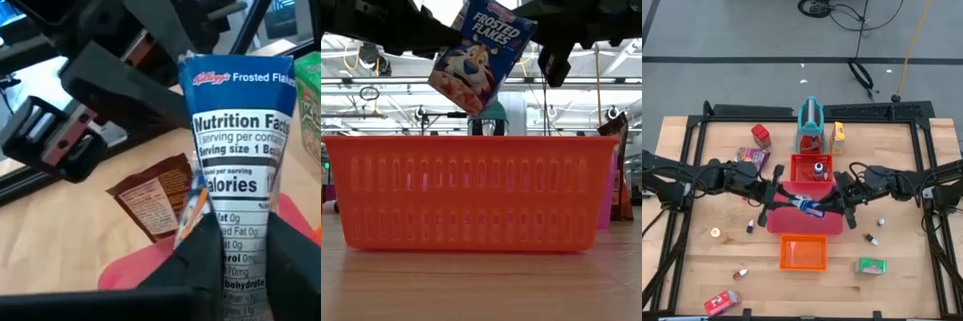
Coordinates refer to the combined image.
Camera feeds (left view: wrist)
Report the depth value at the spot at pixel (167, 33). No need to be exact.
Somewhere near 7 inches.
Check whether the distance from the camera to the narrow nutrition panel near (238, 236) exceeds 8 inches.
No
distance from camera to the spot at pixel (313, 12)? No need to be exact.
About 21 inches.
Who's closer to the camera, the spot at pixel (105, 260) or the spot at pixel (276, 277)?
The closer one is the spot at pixel (276, 277).
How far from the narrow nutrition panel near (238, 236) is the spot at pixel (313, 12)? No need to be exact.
It comes to 23 inches.
